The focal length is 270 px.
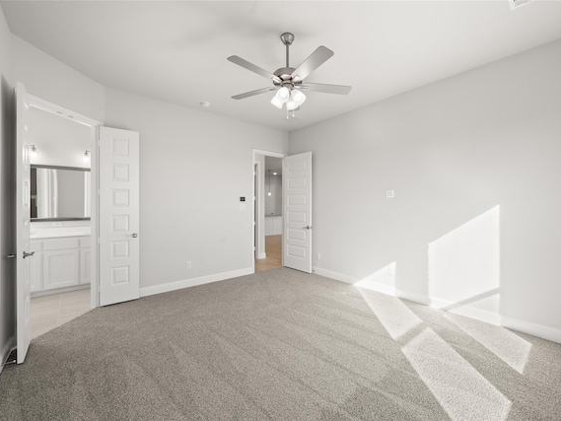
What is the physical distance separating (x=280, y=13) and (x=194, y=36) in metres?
0.87

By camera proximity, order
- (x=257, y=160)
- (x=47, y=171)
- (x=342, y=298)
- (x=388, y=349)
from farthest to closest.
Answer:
(x=257, y=160) → (x=47, y=171) → (x=342, y=298) → (x=388, y=349)

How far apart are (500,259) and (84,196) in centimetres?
608

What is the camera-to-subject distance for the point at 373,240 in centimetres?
414

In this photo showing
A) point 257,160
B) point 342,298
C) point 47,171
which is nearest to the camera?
point 342,298

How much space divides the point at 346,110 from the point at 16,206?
4.23 meters

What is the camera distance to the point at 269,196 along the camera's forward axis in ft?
37.7

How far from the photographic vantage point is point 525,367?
214 centimetres

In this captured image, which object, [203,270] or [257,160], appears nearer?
[203,270]

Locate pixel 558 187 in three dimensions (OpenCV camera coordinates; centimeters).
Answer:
(267, -22, 251)

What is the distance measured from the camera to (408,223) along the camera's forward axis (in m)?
3.69

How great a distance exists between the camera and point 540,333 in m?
2.60

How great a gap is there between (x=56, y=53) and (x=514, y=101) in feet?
15.6

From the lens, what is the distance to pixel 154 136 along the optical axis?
4.00m

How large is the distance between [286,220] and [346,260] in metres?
1.58

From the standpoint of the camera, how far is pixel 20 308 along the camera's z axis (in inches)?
87.8

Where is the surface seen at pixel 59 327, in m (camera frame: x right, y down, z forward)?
(-2.37, 1.26, 2.95)

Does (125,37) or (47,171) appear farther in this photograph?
(47,171)

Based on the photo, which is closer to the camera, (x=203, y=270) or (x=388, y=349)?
(x=388, y=349)

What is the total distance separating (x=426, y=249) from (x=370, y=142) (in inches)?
70.7

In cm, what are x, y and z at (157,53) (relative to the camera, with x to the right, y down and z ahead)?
(-126, -161, 279)

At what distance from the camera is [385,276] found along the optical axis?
3981 millimetres

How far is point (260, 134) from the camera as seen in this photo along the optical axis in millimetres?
5215
